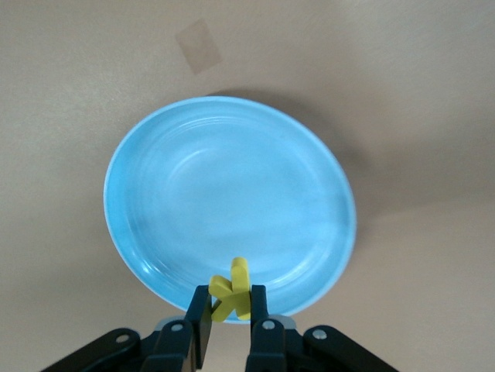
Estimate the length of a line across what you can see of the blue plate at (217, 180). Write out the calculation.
Actual span ~ 19.1 cm
Edges: (105, 198), (354, 210)
Apparent span = sqrt((354 - 105)**2 + (210 - 198)**2) = 249 px
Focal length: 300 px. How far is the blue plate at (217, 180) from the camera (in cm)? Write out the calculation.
Distance from the camera = focal length * actual span / apparent span = 300 * 19.1 / 249 = 23.0 cm
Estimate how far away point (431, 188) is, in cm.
22.2
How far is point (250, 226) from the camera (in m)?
0.252
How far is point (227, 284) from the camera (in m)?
0.148
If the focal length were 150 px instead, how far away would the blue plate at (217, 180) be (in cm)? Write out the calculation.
Distance from the camera = focal length * actual span / apparent span = 150 * 19.1 / 249 = 11.5 cm
